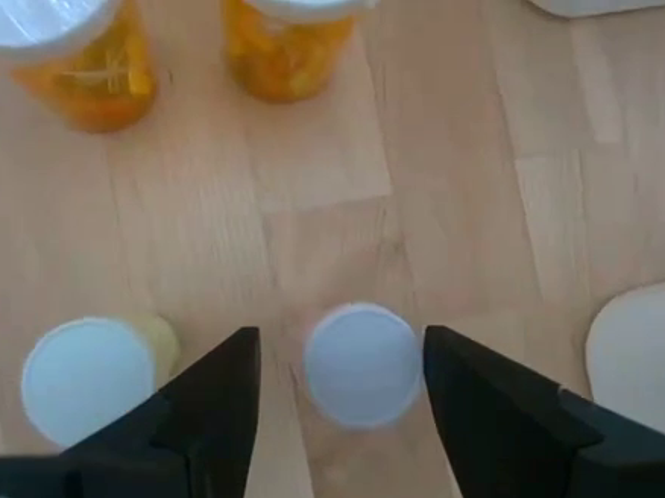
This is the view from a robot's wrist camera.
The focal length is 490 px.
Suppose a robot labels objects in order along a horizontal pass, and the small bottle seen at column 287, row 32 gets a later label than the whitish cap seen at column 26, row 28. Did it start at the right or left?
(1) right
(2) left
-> (2) left
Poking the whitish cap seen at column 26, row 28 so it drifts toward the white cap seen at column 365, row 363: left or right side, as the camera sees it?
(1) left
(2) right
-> (1) left
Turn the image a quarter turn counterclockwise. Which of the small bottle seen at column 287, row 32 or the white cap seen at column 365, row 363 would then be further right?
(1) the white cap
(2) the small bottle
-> (1) the white cap
